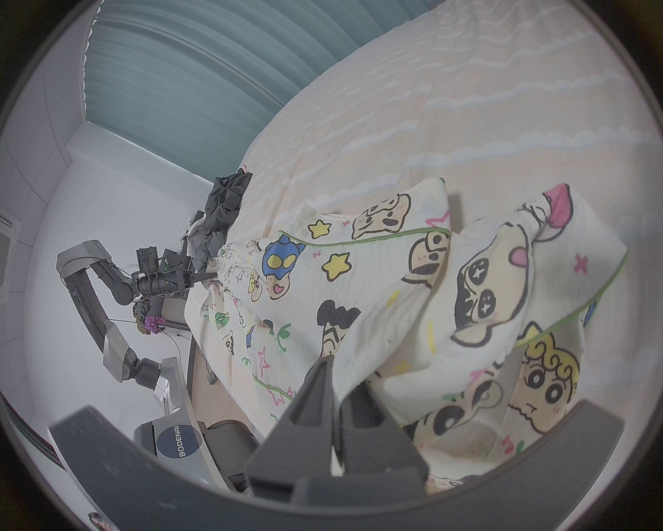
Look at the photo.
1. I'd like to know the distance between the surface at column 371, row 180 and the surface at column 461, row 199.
9.4 centimeters.
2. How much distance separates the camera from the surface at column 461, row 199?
10.5 centimeters.
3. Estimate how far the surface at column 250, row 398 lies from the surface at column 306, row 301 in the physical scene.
18.6 centimeters.
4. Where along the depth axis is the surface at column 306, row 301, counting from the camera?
14.8 centimeters.
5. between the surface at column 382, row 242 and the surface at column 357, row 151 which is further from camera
The surface at column 357, row 151.
